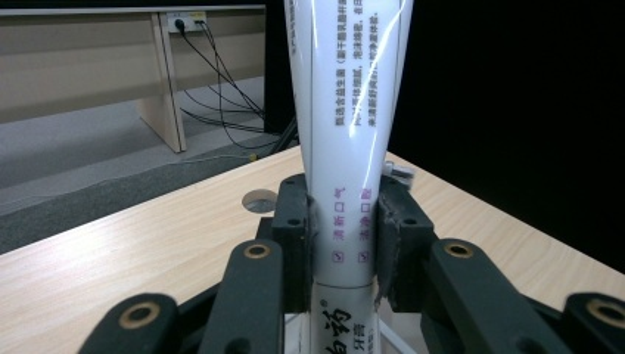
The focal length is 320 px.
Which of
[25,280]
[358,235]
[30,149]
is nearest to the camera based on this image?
[358,235]

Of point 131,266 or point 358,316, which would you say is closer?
point 358,316

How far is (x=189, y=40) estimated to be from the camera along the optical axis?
1408 millimetres

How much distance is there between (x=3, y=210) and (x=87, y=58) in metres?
0.65

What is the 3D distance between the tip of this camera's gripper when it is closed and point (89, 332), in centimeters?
27.2

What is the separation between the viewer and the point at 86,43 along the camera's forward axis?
1.18 metres

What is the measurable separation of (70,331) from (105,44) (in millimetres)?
1295

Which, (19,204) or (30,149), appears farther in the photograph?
(30,149)

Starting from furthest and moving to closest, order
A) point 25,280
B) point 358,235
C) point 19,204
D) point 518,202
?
point 19,204, point 518,202, point 25,280, point 358,235

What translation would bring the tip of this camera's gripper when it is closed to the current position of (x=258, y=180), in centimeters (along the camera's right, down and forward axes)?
(-8.6, -0.3, 34.2)

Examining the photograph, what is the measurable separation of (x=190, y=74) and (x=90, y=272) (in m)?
1.36

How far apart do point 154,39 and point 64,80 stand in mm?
368

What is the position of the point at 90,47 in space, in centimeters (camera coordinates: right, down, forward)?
(-83.5, -48.7, 119.3)

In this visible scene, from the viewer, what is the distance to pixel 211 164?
1581 mm

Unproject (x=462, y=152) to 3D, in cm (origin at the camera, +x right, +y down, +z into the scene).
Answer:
(43.2, -7.1, 92.3)

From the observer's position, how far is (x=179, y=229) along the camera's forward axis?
365mm

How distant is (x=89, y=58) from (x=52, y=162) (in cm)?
58.3

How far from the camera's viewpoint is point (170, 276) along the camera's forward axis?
1.026 feet

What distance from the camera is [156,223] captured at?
1.211 ft

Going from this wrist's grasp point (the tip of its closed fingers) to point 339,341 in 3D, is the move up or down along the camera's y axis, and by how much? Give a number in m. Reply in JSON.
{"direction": "down", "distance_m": 0.041}

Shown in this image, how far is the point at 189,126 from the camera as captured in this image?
1.86 metres

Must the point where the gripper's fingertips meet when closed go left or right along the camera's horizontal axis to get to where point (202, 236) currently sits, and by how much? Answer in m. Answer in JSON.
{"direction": "left", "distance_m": 0.133}

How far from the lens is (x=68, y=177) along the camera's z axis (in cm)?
139.0

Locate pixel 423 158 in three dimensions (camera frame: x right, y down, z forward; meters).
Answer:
(0.355, -0.060, 1.023)

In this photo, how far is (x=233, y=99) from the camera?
2.10 m

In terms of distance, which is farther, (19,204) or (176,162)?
(176,162)

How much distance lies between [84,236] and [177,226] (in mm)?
94
